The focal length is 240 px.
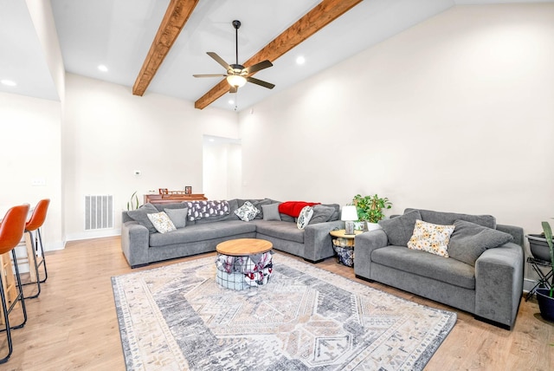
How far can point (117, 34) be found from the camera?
369cm

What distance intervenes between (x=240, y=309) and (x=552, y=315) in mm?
2692

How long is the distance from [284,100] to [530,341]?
5415mm

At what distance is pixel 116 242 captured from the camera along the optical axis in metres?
4.92

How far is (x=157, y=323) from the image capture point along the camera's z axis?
2.04 m

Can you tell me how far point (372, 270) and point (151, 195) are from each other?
5.04m

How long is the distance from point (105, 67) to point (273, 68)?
329 centimetres

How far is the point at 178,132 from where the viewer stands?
6477mm

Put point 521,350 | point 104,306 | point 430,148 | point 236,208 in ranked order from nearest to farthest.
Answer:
point 521,350 < point 104,306 < point 430,148 < point 236,208

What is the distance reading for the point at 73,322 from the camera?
2090 millimetres

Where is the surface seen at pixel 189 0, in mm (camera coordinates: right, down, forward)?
(-987, -2075, 2742)

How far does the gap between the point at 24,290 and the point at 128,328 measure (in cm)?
172

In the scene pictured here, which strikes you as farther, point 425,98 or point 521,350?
point 425,98

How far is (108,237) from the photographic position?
209 inches

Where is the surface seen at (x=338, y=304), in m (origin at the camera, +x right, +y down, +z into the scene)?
(0.60, 1.15, 2.36)

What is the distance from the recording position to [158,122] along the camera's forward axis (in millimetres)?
6164

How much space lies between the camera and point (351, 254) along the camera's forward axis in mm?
3453

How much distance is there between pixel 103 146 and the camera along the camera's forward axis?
546 centimetres

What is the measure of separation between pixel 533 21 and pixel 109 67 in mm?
6430

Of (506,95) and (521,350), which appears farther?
(506,95)

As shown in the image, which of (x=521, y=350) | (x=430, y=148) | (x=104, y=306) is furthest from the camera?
(x=430, y=148)

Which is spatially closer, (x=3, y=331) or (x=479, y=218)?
(x=3, y=331)

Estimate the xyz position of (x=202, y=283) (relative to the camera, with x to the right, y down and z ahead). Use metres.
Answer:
(-0.87, 1.14, 2.84)
